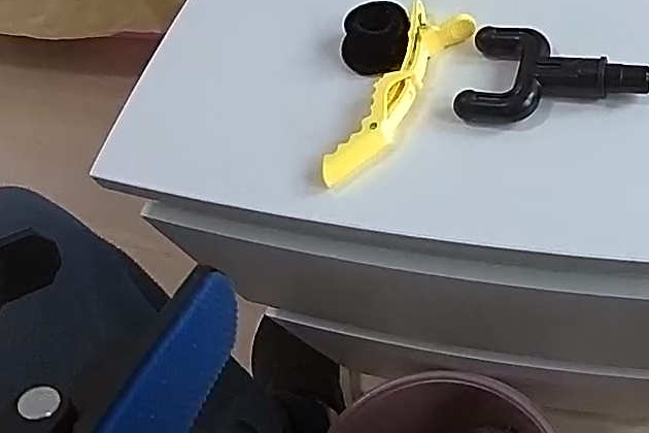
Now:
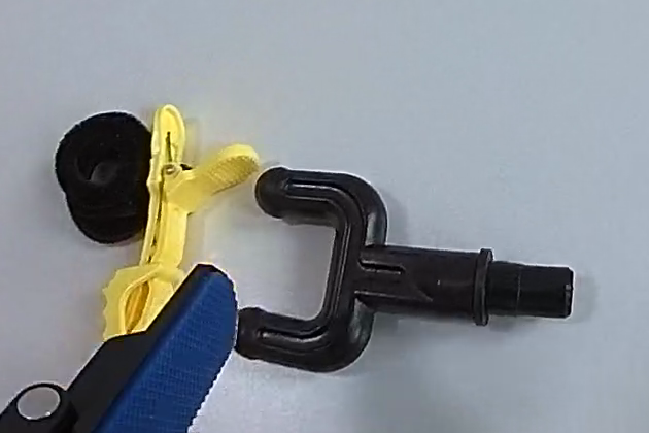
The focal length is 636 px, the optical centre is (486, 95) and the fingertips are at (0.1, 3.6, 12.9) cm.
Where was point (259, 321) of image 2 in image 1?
[472, 95]
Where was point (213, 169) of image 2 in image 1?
[450, 26]
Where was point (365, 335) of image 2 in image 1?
[535, 104]
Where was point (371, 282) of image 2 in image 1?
[543, 72]
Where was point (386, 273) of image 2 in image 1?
[552, 67]
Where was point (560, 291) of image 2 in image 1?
[644, 77]
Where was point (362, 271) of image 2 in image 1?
[537, 69]
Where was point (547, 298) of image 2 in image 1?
[636, 80]
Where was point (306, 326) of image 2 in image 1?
[502, 95]
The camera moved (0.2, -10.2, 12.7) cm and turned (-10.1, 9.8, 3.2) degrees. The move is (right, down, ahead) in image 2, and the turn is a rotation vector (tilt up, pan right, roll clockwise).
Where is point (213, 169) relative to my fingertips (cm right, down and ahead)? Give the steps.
Match in image 1: (450, 26)
Lens distortion: large, but it mostly cancels out here
Without the rotation = (450, 26) rotated by (10.1, -9.8, -3.2) degrees = (328, -89)
Shift in y = -89 - 169 = -258 px
Pixels from centre = -89 - 95 = -184 px
Depth = (focal length * move down - pixels from centre * move ahead) / shift = (636 * (-10.2) - (-184) * 12.7) / (-258) = (-6487.2 - (-2336.8)) / (-258) = -4150.4 / (-258) = 16.1 cm
Right of the camera ~ -7.4 cm
Down from the camera ~ 2.0 cm
From the fingertips = (right, down, depth) - fingertips = (-7.4, 2.0, 16.1) - (0.1, 3.6, 12.9) = (-7.5, -1.6, 3.2) cm
Would closing now pinch that exact spot? no
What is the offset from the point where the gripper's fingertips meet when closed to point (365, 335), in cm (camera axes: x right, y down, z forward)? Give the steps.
Match in image 1: (535, 104)
Lens distortion: large, but it mostly cancels out here
Without the rotation = (535, 104) rotated by (10.1, -9.8, -3.2) degrees = (423, -9)
Shift in y = -9 - 335 = -344 px
Pixels from centre = -9 - 95 = -104 px
Depth = (focal length * move down - pixels from centre * move ahead) / shift = (636 * (-10.2) - (-104) * 12.7) / (-344) = (-6487.2 - (-1320.8)) / (-344) = -5166.4 / (-344) = 15.0 cm
Right of the camera ~ -3.1 cm
Down from the camera ~ 6.1 cm
From the fingertips = (right, down, depth) - fingertips = (-3.1, 6.1, 15.0) - (0.1, 3.6, 12.9) = (-3.2, 2.5, 2.1) cm
Would closing now pinch that exact spot? no
